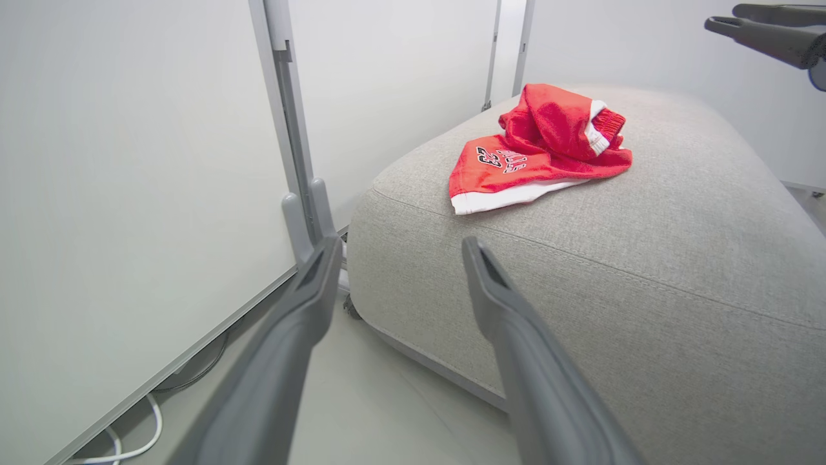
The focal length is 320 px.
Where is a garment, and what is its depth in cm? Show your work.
Location: (557, 149)
Edges: (456, 165), (619, 115)
Size in the image = sqrt((619 - 456)^2 + (165 - 115)^2) = 170 px
True size ≈ 20.3 cm
Distance from the camera = focal length * true size / size in the image = 320 * 20.3 / 170 = 38.2 cm
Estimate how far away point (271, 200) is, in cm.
58.1
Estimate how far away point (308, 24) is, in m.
0.544
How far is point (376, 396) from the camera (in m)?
0.522
